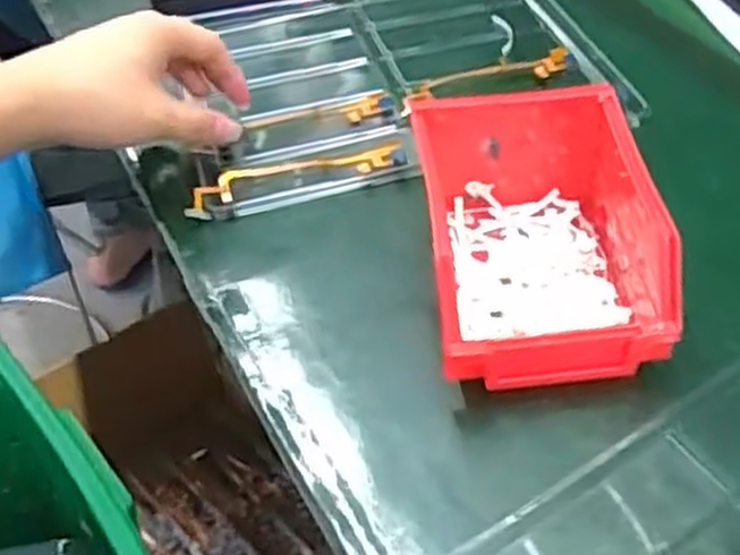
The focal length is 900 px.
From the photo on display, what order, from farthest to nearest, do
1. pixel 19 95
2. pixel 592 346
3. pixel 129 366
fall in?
pixel 129 366
pixel 19 95
pixel 592 346

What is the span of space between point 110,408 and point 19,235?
214mm

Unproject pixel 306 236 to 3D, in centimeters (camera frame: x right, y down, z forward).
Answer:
(-3.4, -2.3, 50.2)

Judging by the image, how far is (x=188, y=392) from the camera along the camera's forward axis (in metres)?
1.056

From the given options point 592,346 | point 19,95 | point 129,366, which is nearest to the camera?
point 592,346

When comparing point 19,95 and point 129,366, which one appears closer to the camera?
point 19,95

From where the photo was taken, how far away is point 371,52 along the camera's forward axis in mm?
631

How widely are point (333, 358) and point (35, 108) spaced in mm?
191

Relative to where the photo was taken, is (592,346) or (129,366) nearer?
(592,346)

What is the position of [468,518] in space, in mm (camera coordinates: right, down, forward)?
(42, 99, 371)

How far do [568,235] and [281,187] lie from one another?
0.169 metres

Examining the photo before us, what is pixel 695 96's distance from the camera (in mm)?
568

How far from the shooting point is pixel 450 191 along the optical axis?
0.487m

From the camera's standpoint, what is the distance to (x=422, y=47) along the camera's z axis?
63.1 centimetres

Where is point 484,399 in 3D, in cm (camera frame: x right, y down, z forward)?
(5.3, 5.6, 40.9)

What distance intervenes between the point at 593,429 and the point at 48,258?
0.808 metres

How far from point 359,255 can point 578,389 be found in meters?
0.145

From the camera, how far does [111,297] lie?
1.514m

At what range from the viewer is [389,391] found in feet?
1.374

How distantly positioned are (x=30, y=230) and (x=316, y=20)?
48.4cm

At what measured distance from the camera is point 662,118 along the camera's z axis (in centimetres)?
55.2

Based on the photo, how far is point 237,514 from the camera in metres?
1.021
